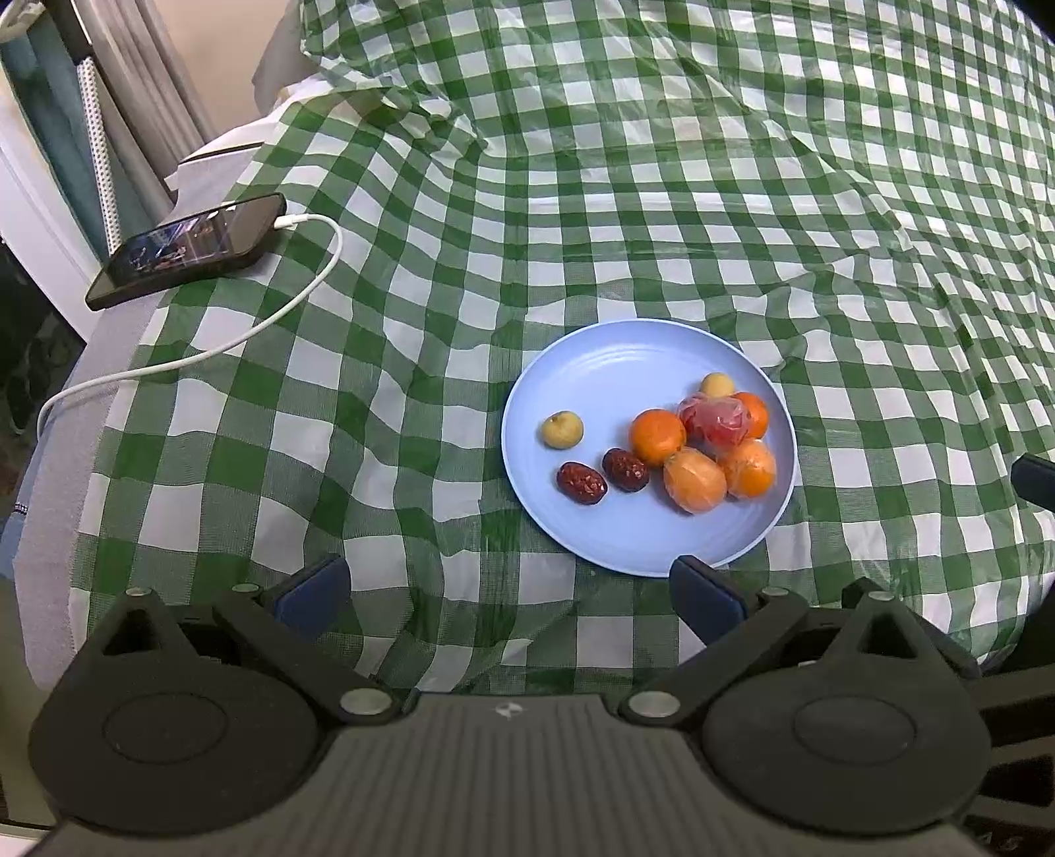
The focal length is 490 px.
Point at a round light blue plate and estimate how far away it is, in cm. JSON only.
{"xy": [617, 370], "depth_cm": 35.7}
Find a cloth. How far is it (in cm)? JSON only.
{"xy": [825, 186], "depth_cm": 44.8}
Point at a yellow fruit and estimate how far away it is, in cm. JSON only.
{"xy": [693, 480], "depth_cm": 27.8}
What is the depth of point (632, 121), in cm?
48.7
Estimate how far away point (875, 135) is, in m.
0.43
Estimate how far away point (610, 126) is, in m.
0.49
